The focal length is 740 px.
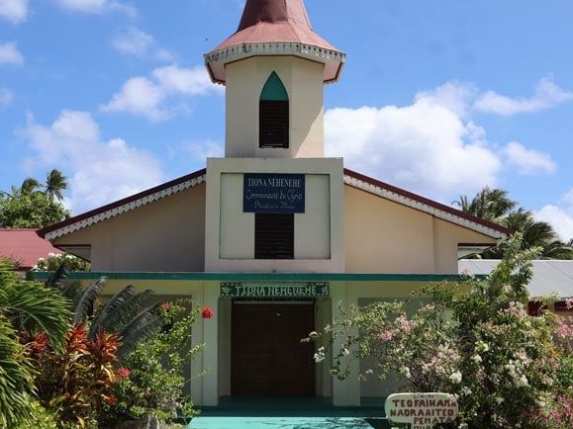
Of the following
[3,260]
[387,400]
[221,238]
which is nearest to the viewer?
[3,260]

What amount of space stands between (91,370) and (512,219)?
1351 inches

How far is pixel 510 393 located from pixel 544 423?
2.21 feet

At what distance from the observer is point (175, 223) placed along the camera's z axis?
1831 centimetres

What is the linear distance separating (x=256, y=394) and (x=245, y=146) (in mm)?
5926

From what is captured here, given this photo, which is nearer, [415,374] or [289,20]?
[415,374]

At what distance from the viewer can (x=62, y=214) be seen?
47.8 m

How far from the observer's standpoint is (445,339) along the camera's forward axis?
12.8m

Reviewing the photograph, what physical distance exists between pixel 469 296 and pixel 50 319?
7.86 m

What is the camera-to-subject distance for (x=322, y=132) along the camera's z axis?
18167 mm

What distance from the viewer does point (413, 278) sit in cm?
1531

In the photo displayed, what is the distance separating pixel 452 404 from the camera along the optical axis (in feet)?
38.3

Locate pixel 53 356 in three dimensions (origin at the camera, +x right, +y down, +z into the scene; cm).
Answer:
(-341, 208, 1083)

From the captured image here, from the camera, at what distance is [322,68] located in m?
18.3

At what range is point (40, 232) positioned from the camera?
17401 mm

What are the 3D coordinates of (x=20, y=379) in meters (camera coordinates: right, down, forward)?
(-2.62, 1.62, 7.27)

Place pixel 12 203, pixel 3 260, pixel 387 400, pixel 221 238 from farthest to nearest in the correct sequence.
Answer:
pixel 12 203 → pixel 221 238 → pixel 387 400 → pixel 3 260

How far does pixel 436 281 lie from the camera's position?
51.0 feet

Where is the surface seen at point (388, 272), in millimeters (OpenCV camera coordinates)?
(2440, 1384, 17839)

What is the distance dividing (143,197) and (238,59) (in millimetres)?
4044

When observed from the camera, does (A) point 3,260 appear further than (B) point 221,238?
No

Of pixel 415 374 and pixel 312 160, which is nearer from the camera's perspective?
pixel 415 374

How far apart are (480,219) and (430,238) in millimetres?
1288
